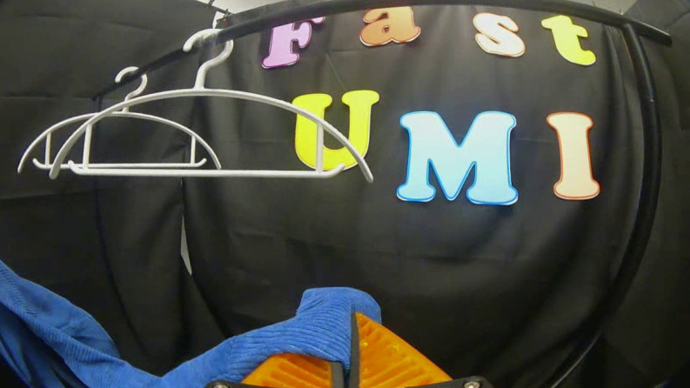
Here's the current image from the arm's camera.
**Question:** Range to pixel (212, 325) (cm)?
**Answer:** ~105.1 centimeters.

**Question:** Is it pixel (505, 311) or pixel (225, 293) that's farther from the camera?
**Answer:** Pixel (225, 293).

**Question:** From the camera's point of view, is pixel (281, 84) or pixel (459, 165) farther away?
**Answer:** Pixel (281, 84).

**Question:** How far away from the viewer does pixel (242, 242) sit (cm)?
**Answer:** ~102.3 centimeters.

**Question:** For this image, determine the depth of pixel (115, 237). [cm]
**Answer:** ~77.5 centimeters.

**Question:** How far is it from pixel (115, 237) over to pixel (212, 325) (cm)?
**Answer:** ~62.5 centimeters.

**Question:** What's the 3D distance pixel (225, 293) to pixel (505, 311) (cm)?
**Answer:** ~108.3 centimeters.

